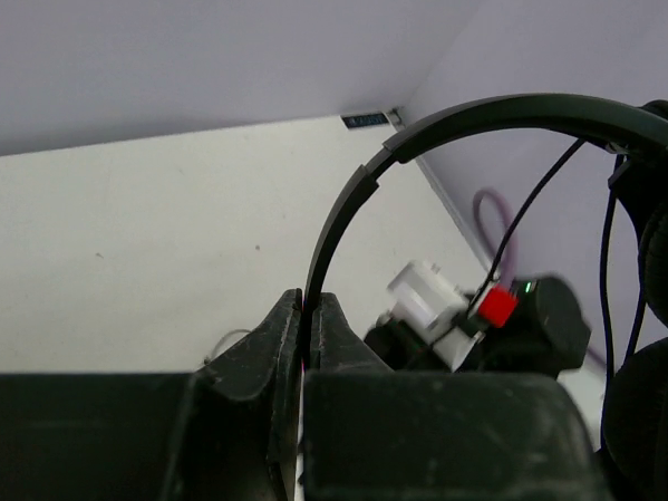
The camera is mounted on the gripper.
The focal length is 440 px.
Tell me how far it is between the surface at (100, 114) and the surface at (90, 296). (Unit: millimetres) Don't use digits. two hundred forty-two millimetres
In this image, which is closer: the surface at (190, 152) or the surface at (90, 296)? the surface at (90, 296)
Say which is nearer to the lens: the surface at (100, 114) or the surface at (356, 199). the surface at (356, 199)
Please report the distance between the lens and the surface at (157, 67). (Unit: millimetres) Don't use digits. five hundred fifty-one millimetres
